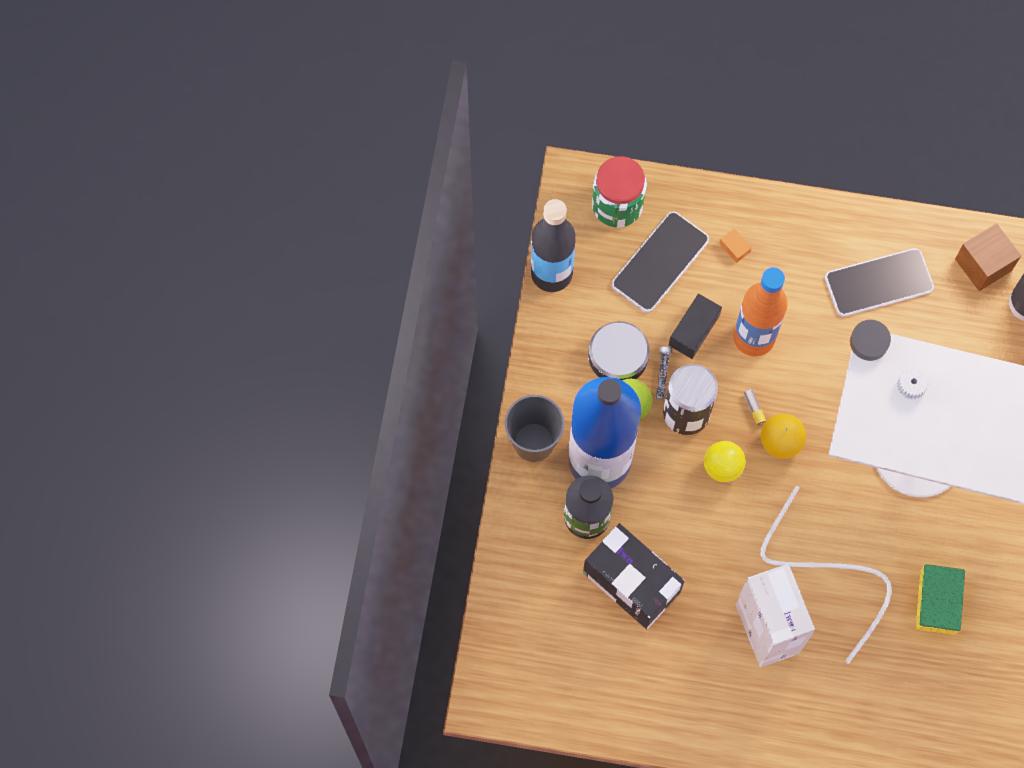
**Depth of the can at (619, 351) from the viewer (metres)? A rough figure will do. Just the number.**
3.0

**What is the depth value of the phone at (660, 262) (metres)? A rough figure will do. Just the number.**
3.1

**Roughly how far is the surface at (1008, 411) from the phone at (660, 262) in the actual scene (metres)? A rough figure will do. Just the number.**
0.5

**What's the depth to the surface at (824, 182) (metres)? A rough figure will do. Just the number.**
4.1

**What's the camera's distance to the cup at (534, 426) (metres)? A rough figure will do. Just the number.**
3.0

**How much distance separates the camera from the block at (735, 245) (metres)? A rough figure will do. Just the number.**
3.1

